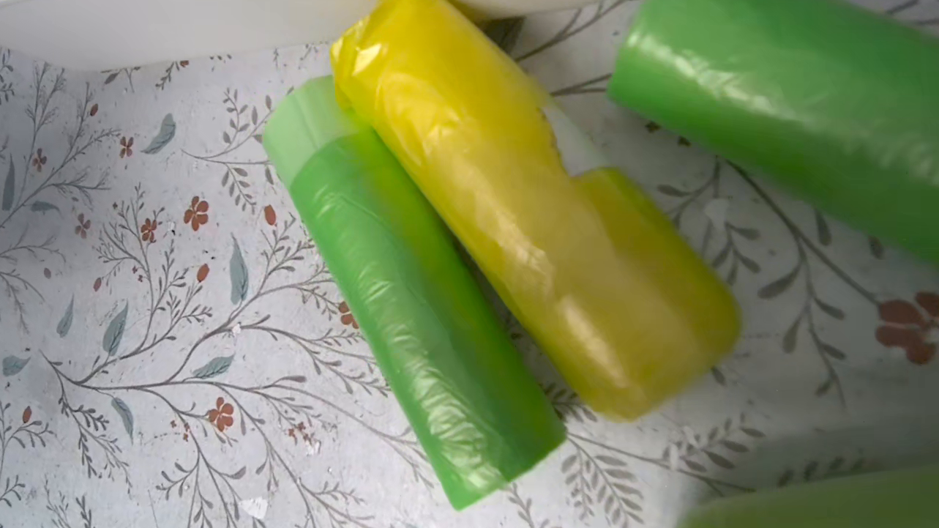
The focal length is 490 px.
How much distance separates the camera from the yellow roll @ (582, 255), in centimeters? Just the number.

13.3

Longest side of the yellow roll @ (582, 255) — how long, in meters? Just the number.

0.135

